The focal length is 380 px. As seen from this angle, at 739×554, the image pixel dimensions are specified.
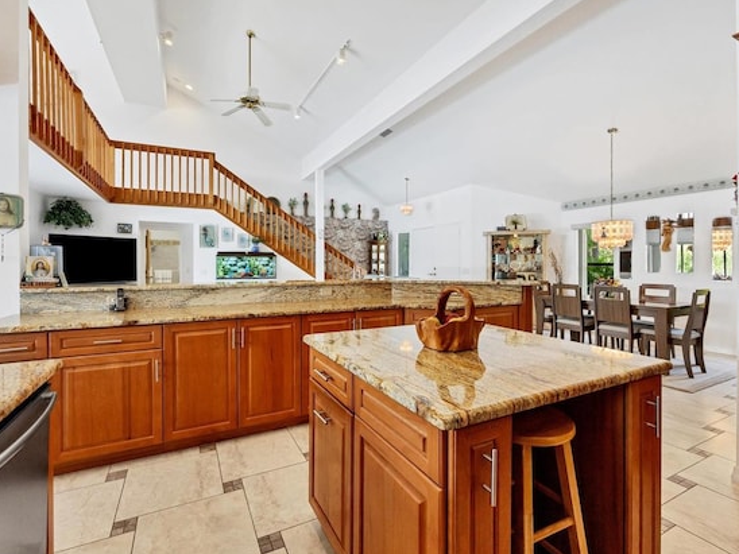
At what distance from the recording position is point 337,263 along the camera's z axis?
7311 mm

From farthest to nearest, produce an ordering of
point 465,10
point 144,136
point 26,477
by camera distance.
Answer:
point 144,136
point 465,10
point 26,477

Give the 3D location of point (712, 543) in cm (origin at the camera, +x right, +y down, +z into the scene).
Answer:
(152, 119, 174)

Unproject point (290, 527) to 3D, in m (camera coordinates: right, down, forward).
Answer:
(-0.38, 1.19, 1.82)

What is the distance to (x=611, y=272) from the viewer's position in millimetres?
7031

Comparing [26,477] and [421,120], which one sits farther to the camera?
[421,120]

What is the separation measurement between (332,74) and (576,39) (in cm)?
292

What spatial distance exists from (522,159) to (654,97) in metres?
2.23

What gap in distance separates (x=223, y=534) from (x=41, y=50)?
409 centimetres

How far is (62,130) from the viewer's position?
3787 mm

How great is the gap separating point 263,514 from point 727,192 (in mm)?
6959

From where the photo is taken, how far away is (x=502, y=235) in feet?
25.6

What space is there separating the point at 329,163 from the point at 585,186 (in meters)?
4.58

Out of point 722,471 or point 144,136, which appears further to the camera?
point 144,136

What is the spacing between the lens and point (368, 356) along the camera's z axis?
1408mm

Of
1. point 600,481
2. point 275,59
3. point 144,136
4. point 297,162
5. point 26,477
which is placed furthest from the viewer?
point 297,162

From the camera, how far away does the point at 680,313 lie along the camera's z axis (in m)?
4.23

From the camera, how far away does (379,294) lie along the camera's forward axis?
393 cm

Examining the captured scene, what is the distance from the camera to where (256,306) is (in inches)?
119

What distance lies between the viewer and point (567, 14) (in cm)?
350

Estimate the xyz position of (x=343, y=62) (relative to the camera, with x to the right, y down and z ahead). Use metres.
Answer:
(-0.33, -2.66, 4.71)

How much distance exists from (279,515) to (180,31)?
6166 millimetres

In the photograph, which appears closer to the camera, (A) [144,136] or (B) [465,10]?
(B) [465,10]
